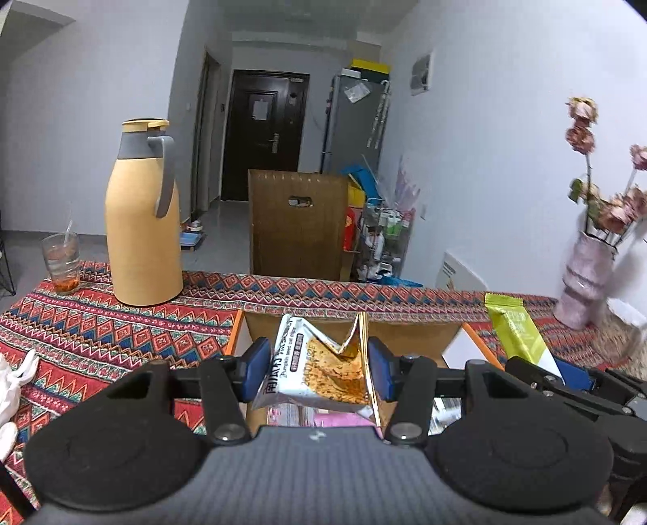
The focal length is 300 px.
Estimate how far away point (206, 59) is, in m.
2.745
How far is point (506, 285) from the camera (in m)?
1.060
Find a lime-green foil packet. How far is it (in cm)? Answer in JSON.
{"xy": [520, 338], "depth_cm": 19.6}
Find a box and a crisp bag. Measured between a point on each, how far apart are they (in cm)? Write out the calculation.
Box: pixel (297, 212), depth ≈ 111.9 cm
Crisp bag: pixel (318, 372), depth ≈ 13.3 cm
Gap across the image ≈ 27.5 cm
Depth gap = 111.9 - 13.3 = 98.6 cm
Total distance = sqrt(gap across the image^2 + depth gap^2) = sqrt(27.5^2 + 98.6^2) = 102.4 cm
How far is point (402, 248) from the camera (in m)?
2.148
